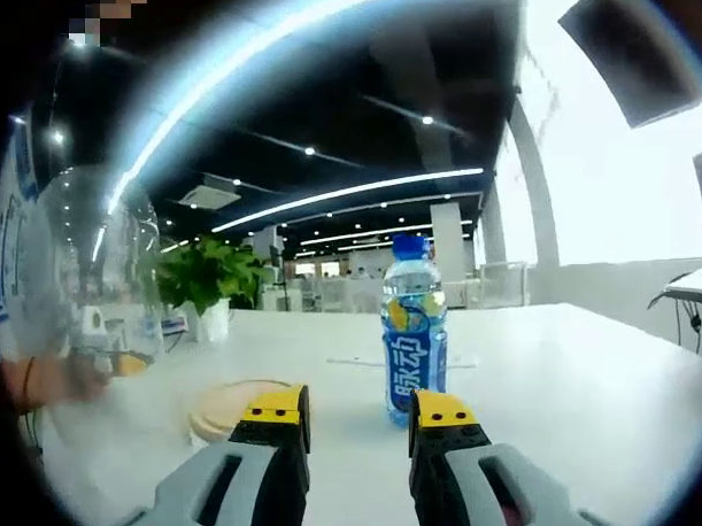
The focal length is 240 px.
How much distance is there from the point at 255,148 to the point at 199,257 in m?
2.968

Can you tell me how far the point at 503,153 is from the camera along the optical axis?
2928mm

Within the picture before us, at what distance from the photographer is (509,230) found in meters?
3.179

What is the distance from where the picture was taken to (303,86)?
204.9 cm

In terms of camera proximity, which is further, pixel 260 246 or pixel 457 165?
pixel 260 246

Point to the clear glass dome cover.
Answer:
(92, 287)

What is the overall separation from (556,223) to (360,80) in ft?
7.769

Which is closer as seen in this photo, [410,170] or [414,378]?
[414,378]

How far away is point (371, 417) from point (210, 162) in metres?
3.815

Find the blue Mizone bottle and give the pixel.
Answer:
[415,345]

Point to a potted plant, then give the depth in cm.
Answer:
[213,287], 57.4 cm

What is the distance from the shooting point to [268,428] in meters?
0.063

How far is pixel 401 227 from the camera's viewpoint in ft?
17.517

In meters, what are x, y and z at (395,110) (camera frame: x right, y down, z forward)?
(0.526, -1.866, 2.517)

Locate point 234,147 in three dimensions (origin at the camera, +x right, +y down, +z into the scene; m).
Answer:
(-1.592, -1.583, 2.784)

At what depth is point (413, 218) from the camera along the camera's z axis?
5.330m

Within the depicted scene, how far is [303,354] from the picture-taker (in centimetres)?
53.5

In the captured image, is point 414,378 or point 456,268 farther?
point 456,268

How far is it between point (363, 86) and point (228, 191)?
2752 millimetres

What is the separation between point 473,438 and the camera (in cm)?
5.8

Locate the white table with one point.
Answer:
(580, 391)
